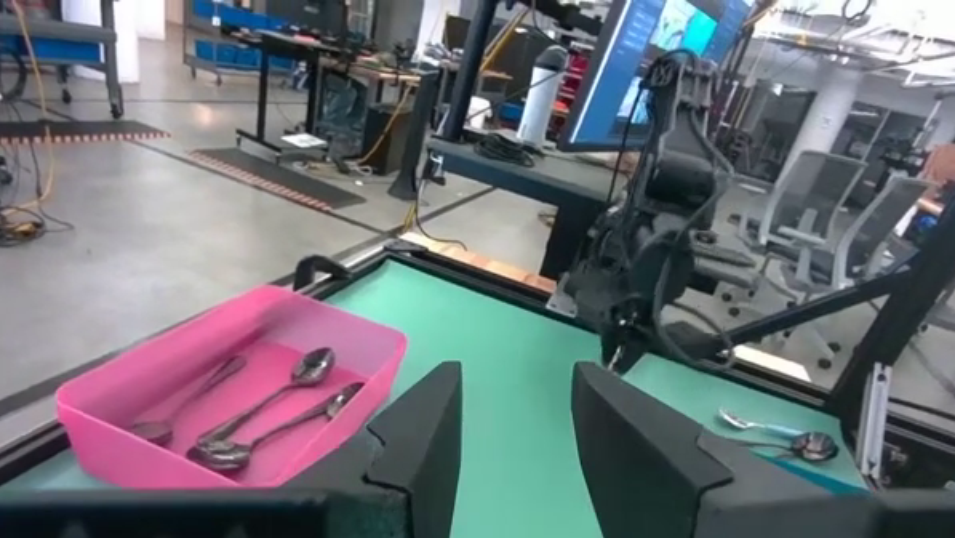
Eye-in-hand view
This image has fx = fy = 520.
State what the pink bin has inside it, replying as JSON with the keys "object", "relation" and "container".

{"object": "spoons", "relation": "in", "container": "pink bin"}

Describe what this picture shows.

A gripper is held over a green work surface with a pink bin of spoons on the left and more utensils on the right, in a workshop with a robot arm, a monitor and chairs.

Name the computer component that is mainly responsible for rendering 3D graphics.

The graphics card (GPU)

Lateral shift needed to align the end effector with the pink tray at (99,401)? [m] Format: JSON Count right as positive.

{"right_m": -0.310}

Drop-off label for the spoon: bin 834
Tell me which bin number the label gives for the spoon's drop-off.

The spoon should go to bin 834.

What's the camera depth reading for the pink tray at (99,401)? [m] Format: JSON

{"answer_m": 0.412}

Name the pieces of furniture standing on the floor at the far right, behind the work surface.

Office chairs

